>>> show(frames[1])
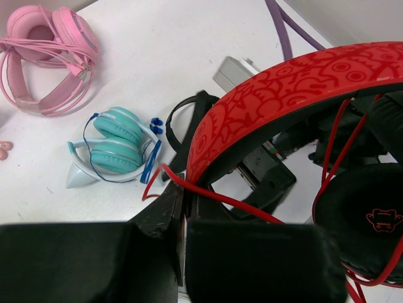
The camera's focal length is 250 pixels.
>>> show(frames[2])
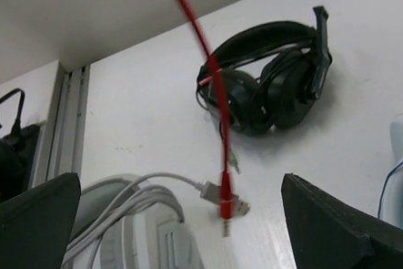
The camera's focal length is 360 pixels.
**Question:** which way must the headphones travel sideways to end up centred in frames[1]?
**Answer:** right

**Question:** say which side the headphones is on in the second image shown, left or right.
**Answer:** right

